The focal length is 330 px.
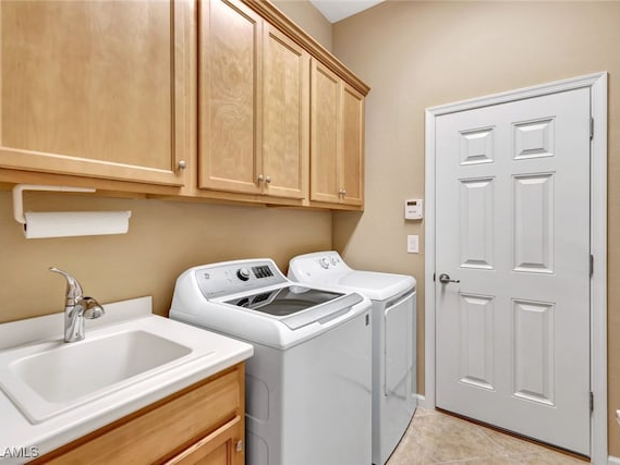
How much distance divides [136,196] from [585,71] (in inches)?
93.5

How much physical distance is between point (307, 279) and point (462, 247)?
3.42 ft

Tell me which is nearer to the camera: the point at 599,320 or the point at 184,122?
the point at 184,122

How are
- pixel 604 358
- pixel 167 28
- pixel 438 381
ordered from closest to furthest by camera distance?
pixel 167 28, pixel 604 358, pixel 438 381

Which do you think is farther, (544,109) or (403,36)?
(403,36)

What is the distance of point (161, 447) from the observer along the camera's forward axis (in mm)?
853

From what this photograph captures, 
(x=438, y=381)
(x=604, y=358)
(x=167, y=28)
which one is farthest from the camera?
(x=438, y=381)

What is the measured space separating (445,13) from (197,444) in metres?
2.73

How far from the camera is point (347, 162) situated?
2.29m

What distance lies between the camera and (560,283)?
6.15 ft

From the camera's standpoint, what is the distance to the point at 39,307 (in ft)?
3.83

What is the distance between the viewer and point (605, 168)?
1.74m

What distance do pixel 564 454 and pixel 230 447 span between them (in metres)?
1.97

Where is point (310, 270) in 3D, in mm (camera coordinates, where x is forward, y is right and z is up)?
(2145, 1, -249)

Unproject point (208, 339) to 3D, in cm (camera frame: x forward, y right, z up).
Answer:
(116, -36, -38)

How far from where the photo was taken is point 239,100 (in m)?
1.43

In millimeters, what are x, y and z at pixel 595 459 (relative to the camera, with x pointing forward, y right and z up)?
(1782, 1553, -1233)

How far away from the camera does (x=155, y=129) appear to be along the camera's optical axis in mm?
1124

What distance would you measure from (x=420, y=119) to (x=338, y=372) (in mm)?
1810

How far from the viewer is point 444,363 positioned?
7.34 feet

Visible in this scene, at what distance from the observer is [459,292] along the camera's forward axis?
2180mm

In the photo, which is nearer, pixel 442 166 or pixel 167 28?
pixel 167 28

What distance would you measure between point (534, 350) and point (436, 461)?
863 mm
